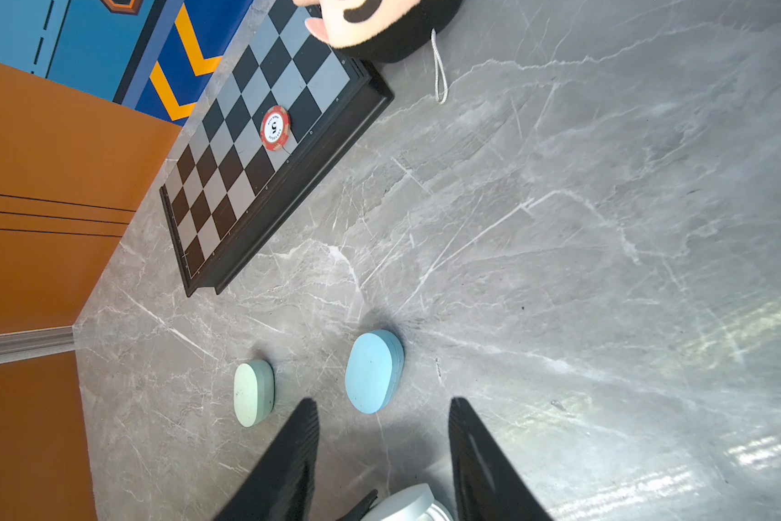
Tell me whether the light blue case located at column 376, row 362 or the red chip located at column 275, row 123 is closer to the end effector's fingertips. Answer in a sentence.
Answer:
Between the red chip located at column 275, row 123 and the light blue case located at column 376, row 362, the end-of-arm tool is nearest to the light blue case.
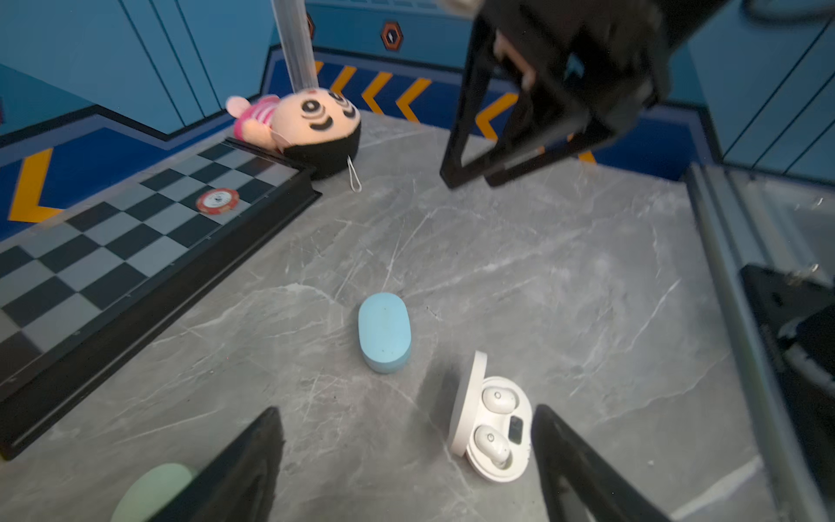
Tell me whether the red chip located at column 218, row 200 or the white charging case located at column 471, row 414 is closer to the end effector's fingertips. Answer in a sentence.
Answer:
Between the white charging case located at column 471, row 414 and the red chip located at column 218, row 200, the end-of-arm tool is nearest to the white charging case.
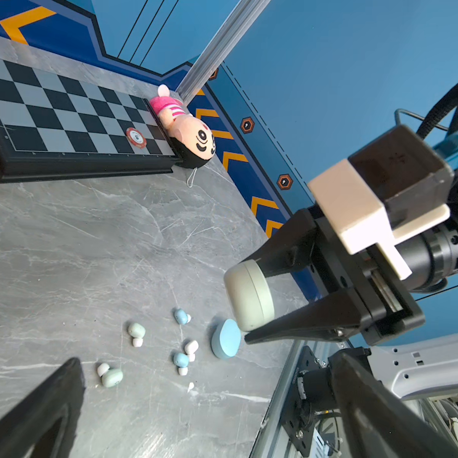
Tell me whether the chessboard located at column 57, row 128 or the red chip located at column 133, row 134 is closer to the end effector's fingertips. Answer in a sentence.
Answer:
Between the red chip located at column 133, row 134 and the chessboard located at column 57, row 128, the end-of-arm tool is nearest to the chessboard.
